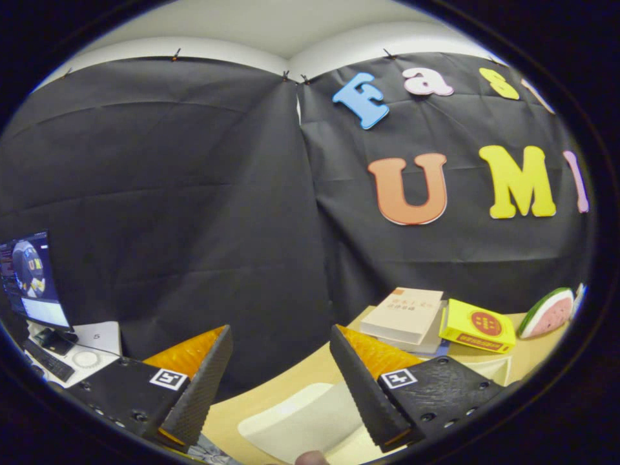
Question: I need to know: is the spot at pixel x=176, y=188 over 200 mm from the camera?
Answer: Yes

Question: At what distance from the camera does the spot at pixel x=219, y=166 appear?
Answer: 69.7 cm

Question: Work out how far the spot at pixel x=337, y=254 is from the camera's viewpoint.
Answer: 96.7 cm

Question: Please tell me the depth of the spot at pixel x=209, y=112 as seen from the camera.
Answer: 64.4 cm

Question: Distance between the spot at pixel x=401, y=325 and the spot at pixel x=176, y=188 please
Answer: 82.2 cm

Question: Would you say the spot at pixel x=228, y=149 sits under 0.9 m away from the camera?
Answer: Yes

